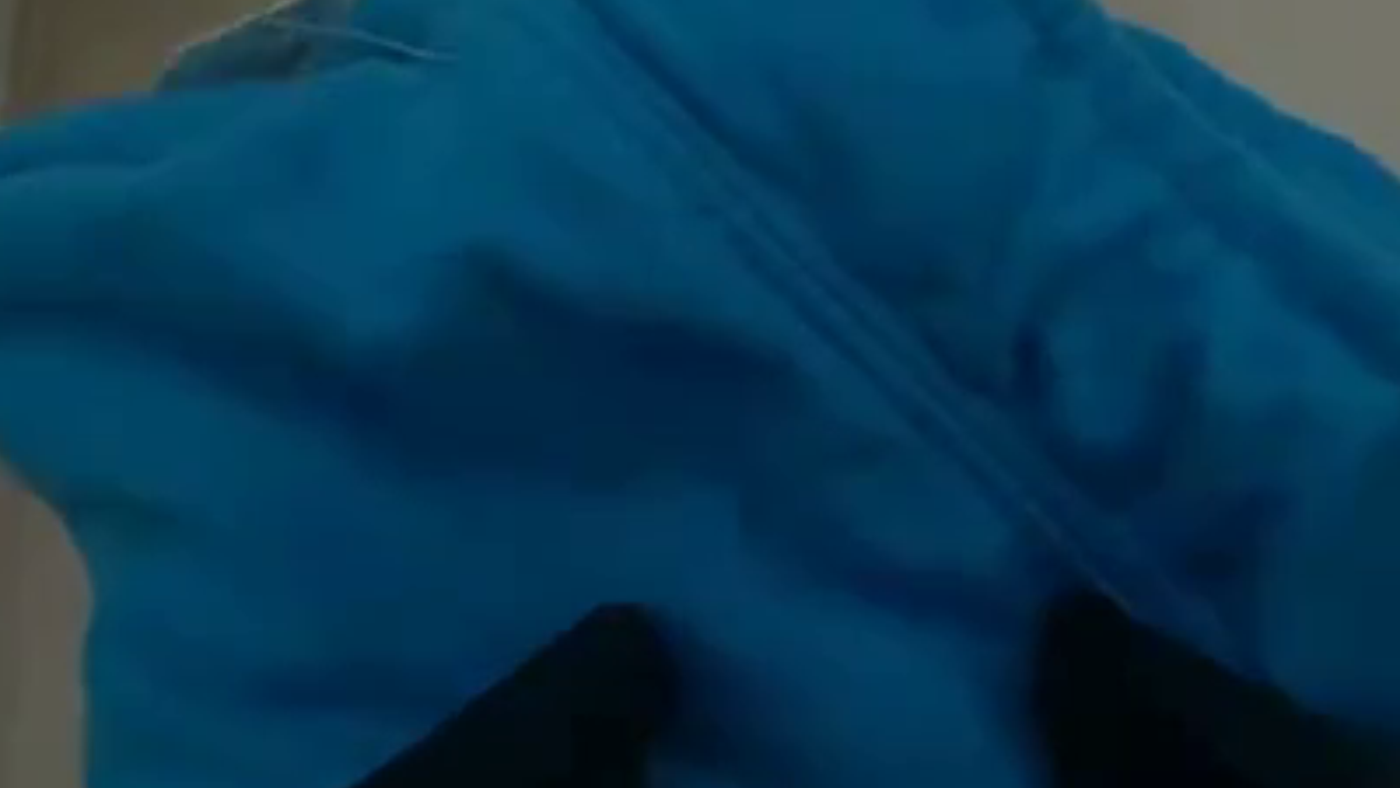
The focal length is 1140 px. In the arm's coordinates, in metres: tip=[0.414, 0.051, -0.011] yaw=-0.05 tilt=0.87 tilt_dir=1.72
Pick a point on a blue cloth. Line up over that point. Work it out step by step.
Blue cloth: at (796, 302)
Spot straight below the gripper: (856, 648)
Gap right in the picture ≈ -0.002 m
Gap up in the picture ≈ 0.027 m
Picture right, in the arm's axes = (cos(yaw), sin(yaw)) = (cos(-0.05), sin(-0.05)) = (0.999, -0.050)
Picture up, in the arm's axes = (-sin(yaw), cos(yaw)) = (0.050, 0.999)
Move = gap right * picture right + gap up * picture up = -0.002 * (0.999, -0.050) + 0.027 * (0.050, 0.999) = (-0.001, 0.027) m
Goal = tip + move = (0.414, 0.051) + (-0.001, 0.027) = (0.413, 0.078) m
Length of the move = sqrt((-0.001)^2 + 0.027^2) = 0.027 m
Lined up to begin with (within 0.02 m)? 0.027 >= 0.02, so no
